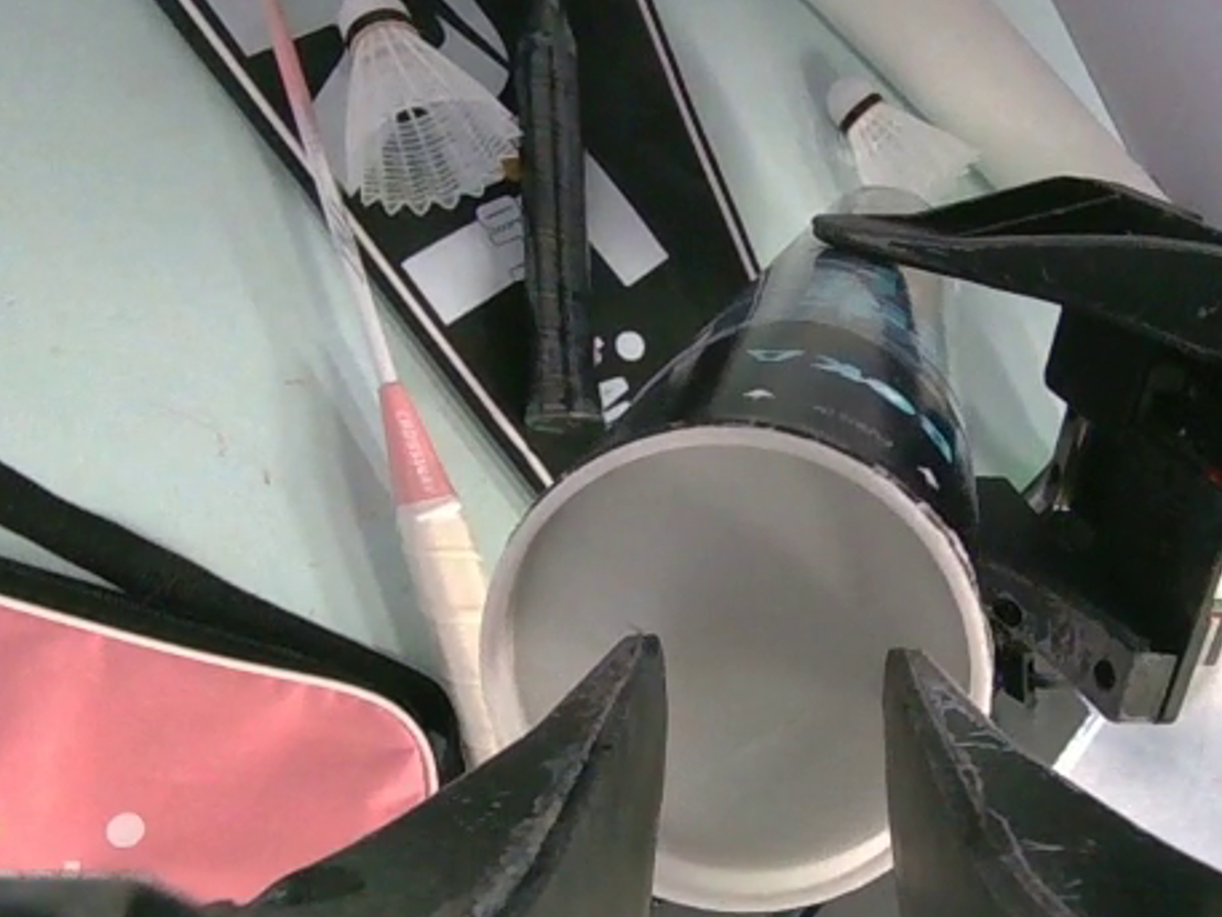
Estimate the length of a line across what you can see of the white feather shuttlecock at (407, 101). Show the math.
Actual size: about 5.8 cm
Edges: (343, 101), (498, 101)
Size in pixels = 498 - 343 = 155 px
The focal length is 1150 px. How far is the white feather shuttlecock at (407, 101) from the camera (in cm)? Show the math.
Depth = focal length * actual size / size in pixels = 1150 * 5.8 / 155 = 43.0 cm
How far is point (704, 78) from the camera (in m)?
0.543
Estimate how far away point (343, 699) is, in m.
0.395
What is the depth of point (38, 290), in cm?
37.5
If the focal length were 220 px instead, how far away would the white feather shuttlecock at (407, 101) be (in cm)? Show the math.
Depth = focal length * actual size / size in pixels = 220 * 5.8 / 155 = 8.2 cm
